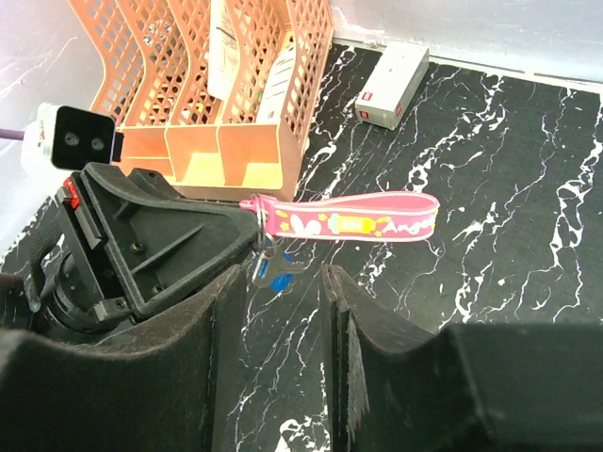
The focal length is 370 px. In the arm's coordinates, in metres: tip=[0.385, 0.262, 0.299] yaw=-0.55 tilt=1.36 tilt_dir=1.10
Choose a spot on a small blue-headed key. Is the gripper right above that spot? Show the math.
Small blue-headed key: pixel (275, 268)
Where the gripper would land: (375, 357)
Gap right in the image ≈ -0.020 m
Gap up in the image ≈ 0.019 m
Image right, in the arm's axes = (cos(yaw), sin(yaw)) = (cos(-0.55), sin(-0.55)) = (0.853, -0.523)
Image up, in the arm's axes = (-sin(yaw), cos(yaw)) = (0.523, 0.853)
Move = gap right × image right + gap up × image up = -0.020 × (0.853, -0.523) + 0.019 × (0.523, 0.853) = (-0.007, 0.027) m
Target = tip + move = (0.385, 0.262) + (-0.007, 0.027) = (0.378, 0.289) m
Length of the move = √((-0.007)² + 0.027²) = 0.028 m
Lined up (within 0.02 m)? 0.028 ≥ 0.02, so no
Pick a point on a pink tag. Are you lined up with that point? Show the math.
Pink tag: pixel (390, 216)
Where the gripper would land: (375, 357)
Gap right in the image ≈ 0.044 m
Gap up in the image ≈ 0.034 m
Image right, in the arm's axes = (cos(yaw), sin(yaw)) = (cos(-0.55), sin(-0.55)) = (0.853, -0.523)
Image up, in the arm's axes = (-sin(yaw), cos(yaw)) = (0.523, 0.853)
Move = gap right × image right + gap up × image up = 0.044 × (0.853, -0.523) + 0.034 × (0.523, 0.853) = (0.055, 0.006) m
Target = tip + move = (0.385, 0.262) + (0.055, 0.006) = (0.440, 0.268) m
Length of the move = √(0.055² + 0.006²) = 0.055 m
Lined up (within 0.02 m)? 0.055 ≥ 0.02, so no
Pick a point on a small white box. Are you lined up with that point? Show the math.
Small white box: pixel (386, 96)
Where the gripper would land: (375, 357)
Gap right in the image ≈ 0.051 m
Gap up in the image ≈ 0.308 m
Image right, in the arm's axes = (cos(yaw), sin(yaw)) = (cos(-0.55), sin(-0.55)) = (0.853, -0.523)
Image up, in the arm's axes = (-sin(yaw), cos(yaw)) = (0.523, 0.853)
Move = gap right × image right + gap up × image up = 0.051 × (0.853, -0.523) + 0.308 × (0.523, 0.853) = (0.205, 0.236) m
Target = tip + move = (0.385, 0.262) + (0.205, 0.236) = (0.590, 0.498) m
Length of the move = √(0.205² + 0.236²) = 0.313 m
Lined up (within 0.02 m)? 0.313 ≥ 0.02, so no
